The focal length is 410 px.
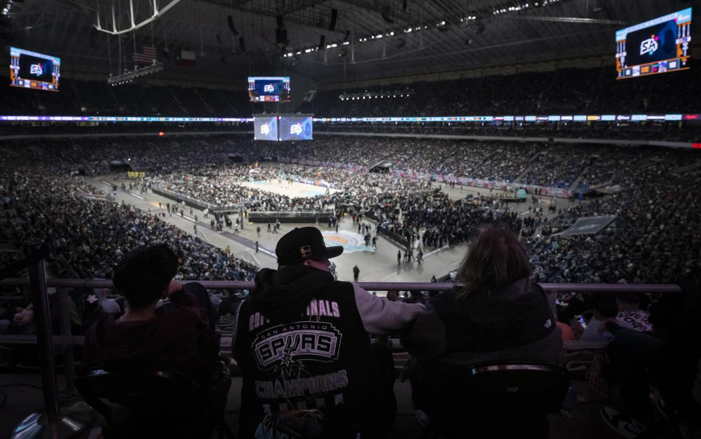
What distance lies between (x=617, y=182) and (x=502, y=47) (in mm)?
18938

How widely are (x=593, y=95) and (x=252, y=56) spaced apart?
38699 millimetres

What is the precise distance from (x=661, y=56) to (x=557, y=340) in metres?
27.9

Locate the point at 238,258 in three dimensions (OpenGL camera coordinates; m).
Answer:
(-5.20, -1.82, -18.80)

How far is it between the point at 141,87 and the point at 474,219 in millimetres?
54409

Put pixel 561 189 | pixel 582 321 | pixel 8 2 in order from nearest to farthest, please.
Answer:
pixel 582 321, pixel 8 2, pixel 561 189

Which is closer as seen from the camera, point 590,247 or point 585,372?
point 585,372

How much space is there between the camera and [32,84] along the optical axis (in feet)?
111

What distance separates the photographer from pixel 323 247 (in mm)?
2129

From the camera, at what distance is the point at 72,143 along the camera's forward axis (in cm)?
4809

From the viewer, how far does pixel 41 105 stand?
46.8 meters

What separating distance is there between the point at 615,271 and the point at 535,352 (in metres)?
11.3

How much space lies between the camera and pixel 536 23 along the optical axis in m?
33.7

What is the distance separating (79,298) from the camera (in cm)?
492

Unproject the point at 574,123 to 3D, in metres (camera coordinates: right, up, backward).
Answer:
(22.56, 9.67, -40.81)

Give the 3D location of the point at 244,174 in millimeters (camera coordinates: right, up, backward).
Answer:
(-11797, 5046, -45281)

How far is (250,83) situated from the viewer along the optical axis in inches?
1873

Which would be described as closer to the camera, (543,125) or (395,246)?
(395,246)

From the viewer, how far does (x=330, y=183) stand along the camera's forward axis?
135 feet

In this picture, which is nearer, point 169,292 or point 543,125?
point 169,292

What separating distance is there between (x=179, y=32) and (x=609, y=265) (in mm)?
42983

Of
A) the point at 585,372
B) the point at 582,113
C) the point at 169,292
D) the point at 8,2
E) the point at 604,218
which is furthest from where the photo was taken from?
the point at 582,113

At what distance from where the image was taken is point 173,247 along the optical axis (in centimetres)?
1534
